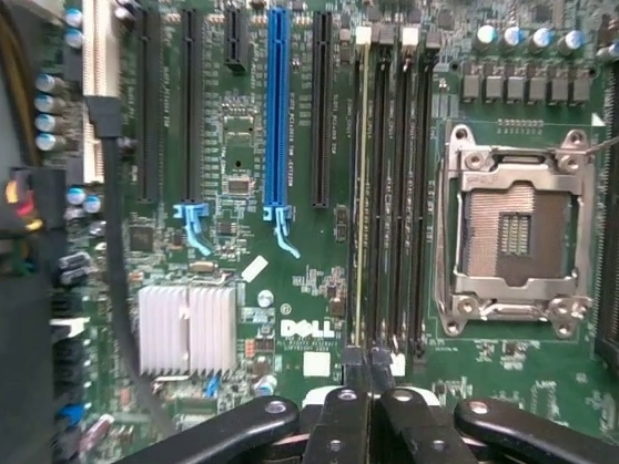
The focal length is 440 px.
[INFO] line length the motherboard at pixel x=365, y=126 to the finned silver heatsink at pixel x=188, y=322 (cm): 13
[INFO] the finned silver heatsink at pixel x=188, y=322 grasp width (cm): 5
